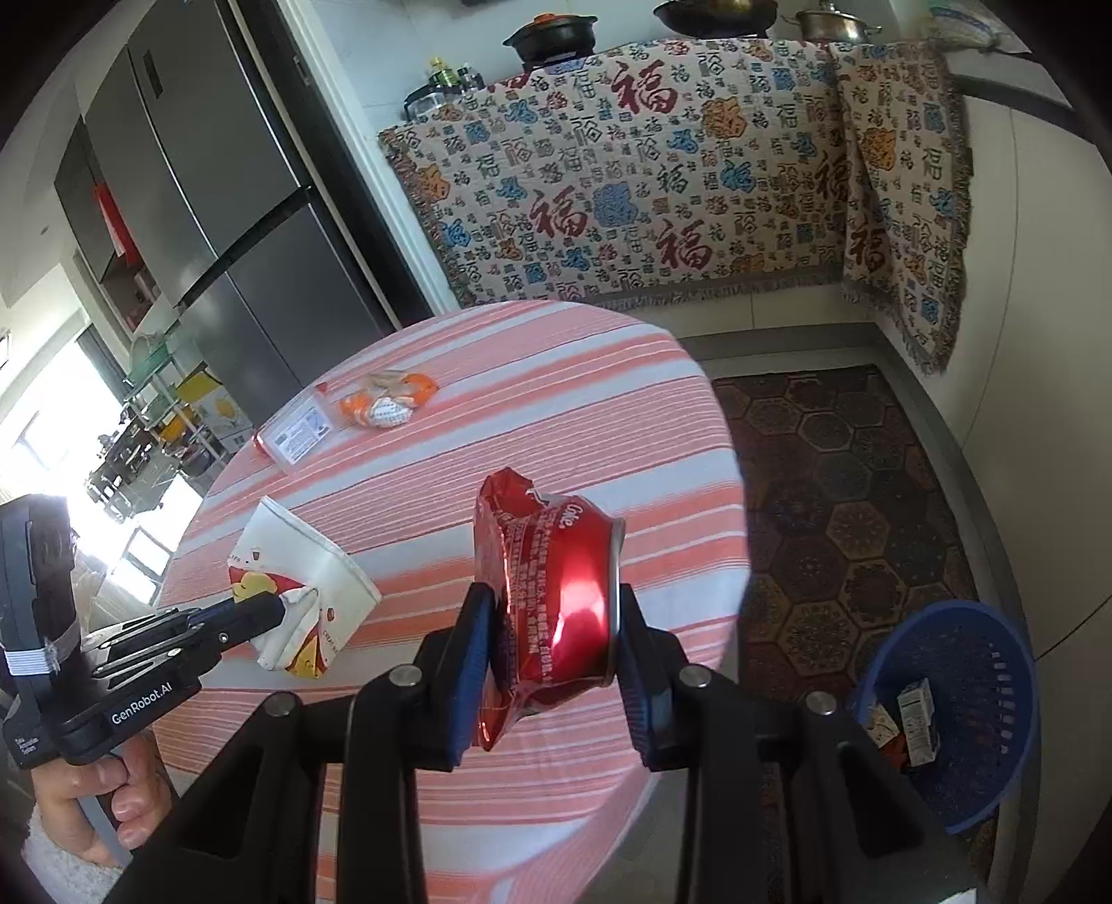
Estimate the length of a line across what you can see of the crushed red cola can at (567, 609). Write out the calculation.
Physical size ≈ 2.9 cm
Edge pixels: (497, 609), (618, 609)
Size in the image = 618 − 497 = 121 px
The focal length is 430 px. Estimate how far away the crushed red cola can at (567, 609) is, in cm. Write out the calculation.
Distance = focal length × physical size ÷ size in the image = 430 × 2.9 ÷ 121 = 10.3 cm
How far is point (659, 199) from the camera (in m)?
0.678
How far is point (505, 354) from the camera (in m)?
0.408
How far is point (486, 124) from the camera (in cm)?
59.9
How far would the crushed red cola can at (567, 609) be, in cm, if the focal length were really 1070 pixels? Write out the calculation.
Distance = focal length × physical size ÷ size in the image = 1070 × 2.9 ÷ 121 = 25.6 cm
